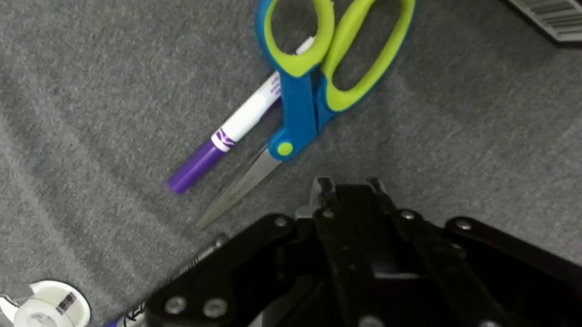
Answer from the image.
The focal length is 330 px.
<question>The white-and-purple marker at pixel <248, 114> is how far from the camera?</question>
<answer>It's about 8.2 inches away.</answer>
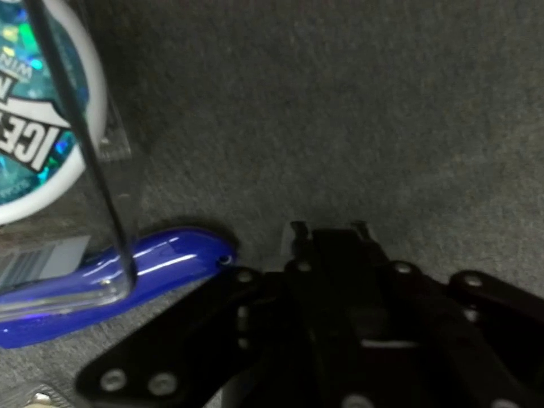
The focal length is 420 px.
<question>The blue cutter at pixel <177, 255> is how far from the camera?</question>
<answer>It's about 7.3 inches away.</answer>
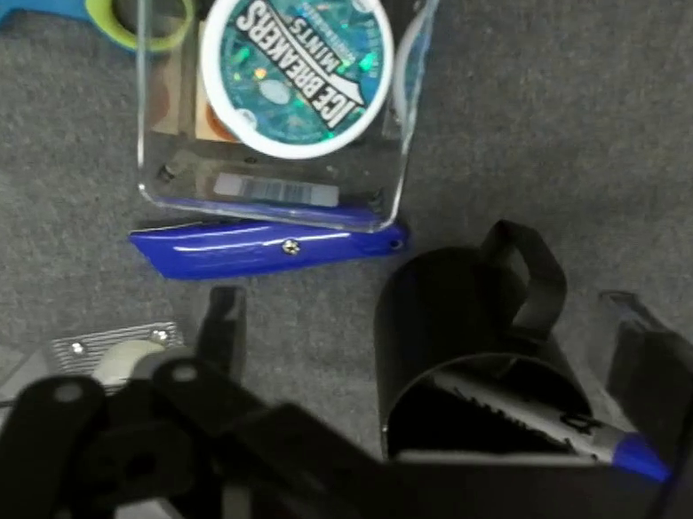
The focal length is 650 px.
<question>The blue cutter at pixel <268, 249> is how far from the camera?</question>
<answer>It's about 13.1 inches away.</answer>
